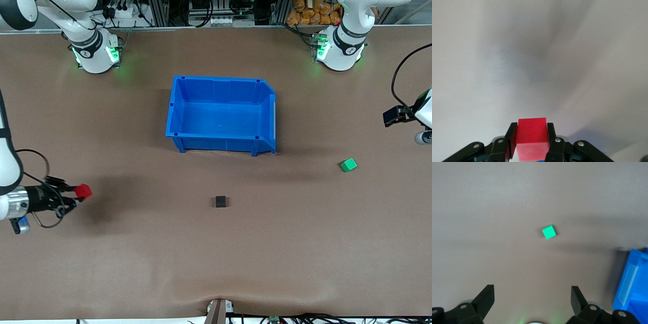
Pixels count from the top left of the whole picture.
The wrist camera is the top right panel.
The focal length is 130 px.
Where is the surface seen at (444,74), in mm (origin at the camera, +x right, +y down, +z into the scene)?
(-217, -15, 291)

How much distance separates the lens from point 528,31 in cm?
24.0

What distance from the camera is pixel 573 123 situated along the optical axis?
427mm

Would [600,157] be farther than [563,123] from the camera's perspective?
No

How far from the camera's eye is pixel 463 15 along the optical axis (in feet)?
0.72

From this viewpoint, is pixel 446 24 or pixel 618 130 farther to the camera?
pixel 618 130

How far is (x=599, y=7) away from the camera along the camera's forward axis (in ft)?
0.72

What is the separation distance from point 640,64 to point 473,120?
47.0cm

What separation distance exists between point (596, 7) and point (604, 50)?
85mm

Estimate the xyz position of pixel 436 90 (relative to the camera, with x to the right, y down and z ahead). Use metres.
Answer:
(-0.256, 0.022, 0.319)

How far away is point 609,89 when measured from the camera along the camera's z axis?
335 millimetres

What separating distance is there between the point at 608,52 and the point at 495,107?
314mm

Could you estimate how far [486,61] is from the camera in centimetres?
27.4

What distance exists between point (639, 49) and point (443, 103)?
490mm

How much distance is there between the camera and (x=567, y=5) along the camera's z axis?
0.21 m

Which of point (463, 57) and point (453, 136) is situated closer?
point (463, 57)

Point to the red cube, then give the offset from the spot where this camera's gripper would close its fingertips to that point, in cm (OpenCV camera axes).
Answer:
[532, 135], offset (0.2, -0.2, -2.3)

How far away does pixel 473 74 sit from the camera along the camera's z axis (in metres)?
0.29
